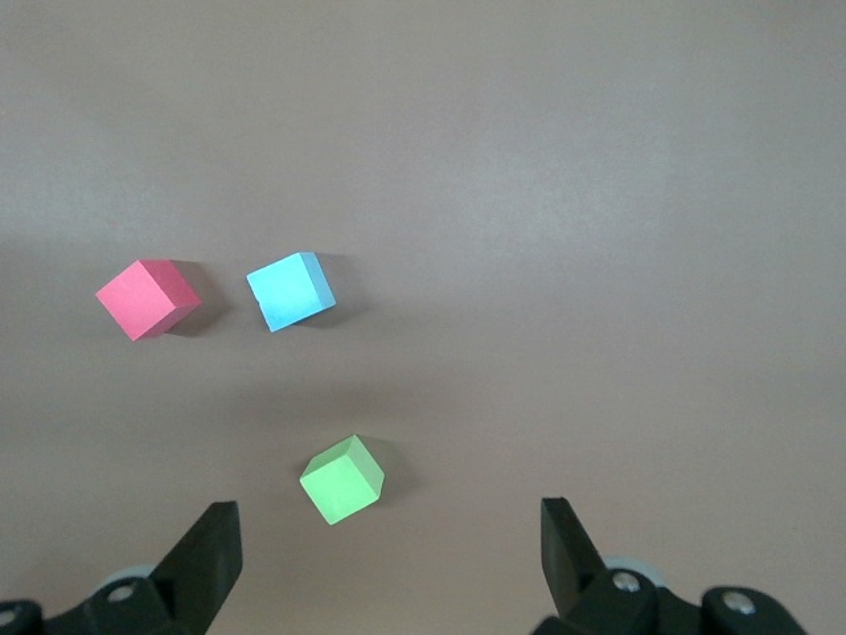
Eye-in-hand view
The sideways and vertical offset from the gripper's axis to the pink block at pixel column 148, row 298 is 26.0 cm left and 4.1 cm up.
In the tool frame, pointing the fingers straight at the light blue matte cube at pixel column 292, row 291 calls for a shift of 11.5 cm left and 4.8 cm up.
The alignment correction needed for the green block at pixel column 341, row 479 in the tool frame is 7.2 cm left and 14.3 cm down.
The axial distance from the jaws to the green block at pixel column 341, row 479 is 34.1 cm.
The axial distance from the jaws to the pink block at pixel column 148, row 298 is 34.7 cm.
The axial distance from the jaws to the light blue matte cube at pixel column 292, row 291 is 34.1 cm.
